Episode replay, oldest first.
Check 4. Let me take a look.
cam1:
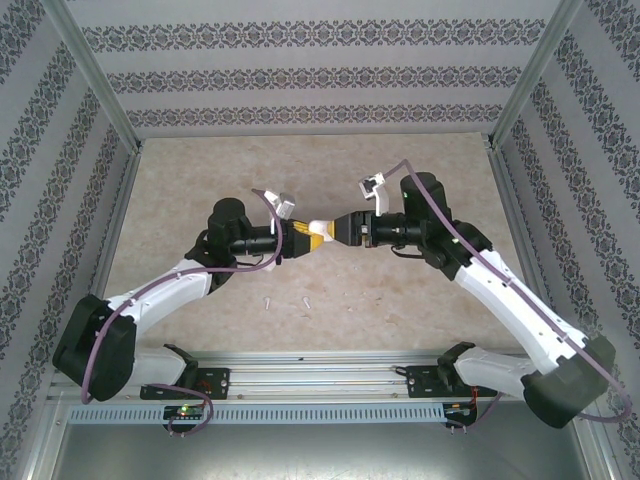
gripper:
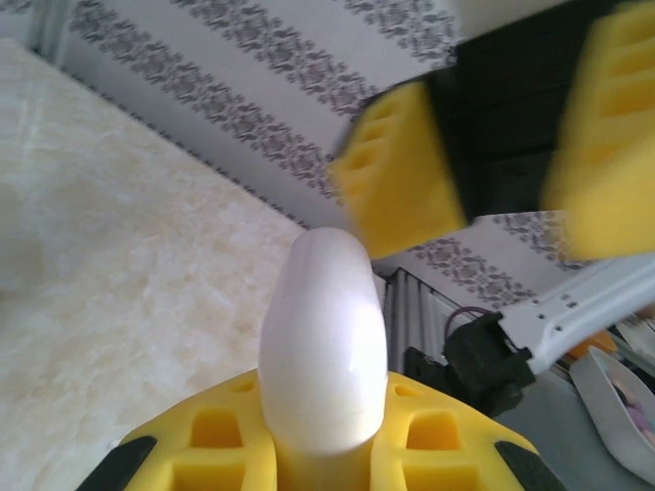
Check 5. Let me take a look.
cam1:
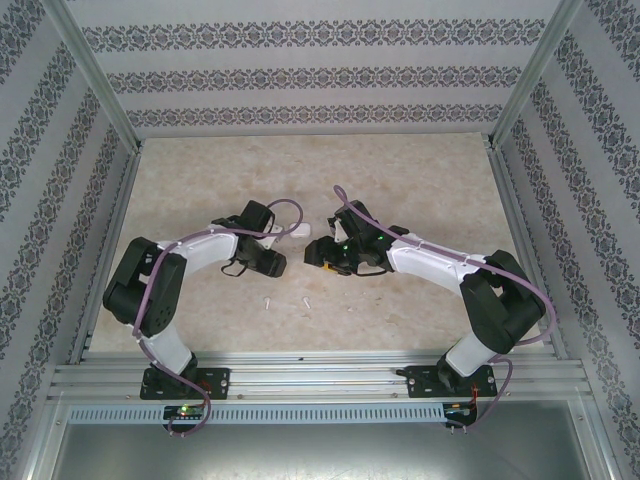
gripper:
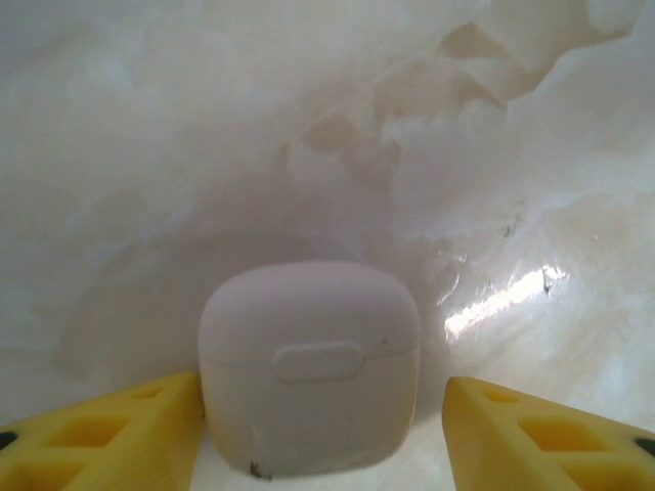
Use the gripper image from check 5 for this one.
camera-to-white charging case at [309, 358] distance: 3 inches
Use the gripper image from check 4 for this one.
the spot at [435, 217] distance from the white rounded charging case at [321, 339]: 4 inches
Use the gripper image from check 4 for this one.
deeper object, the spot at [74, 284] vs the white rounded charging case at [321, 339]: the spot at [74, 284]
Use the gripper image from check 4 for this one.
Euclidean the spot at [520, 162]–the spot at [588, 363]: 31 inches
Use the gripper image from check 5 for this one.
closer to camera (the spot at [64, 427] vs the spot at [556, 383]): the spot at [64, 427]
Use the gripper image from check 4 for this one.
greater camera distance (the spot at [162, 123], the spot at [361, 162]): the spot at [162, 123]
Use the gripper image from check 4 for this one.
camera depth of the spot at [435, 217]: 6 inches
